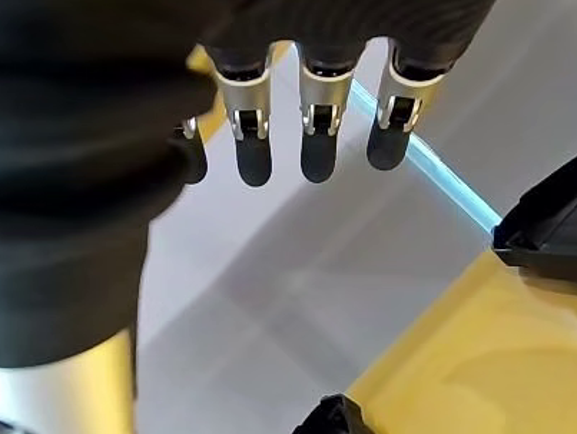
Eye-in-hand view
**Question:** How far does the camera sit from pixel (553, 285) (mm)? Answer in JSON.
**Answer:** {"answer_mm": 278}

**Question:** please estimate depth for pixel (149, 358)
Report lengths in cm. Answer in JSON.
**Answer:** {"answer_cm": 81.0}

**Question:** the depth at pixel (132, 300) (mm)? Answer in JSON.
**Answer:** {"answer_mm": 70}

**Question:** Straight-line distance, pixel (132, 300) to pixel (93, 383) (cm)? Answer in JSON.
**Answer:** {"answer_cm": 1.4}

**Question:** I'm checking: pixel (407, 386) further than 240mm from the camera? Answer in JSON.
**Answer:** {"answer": true}

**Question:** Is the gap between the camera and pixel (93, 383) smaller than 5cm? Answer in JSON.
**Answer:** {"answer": false}

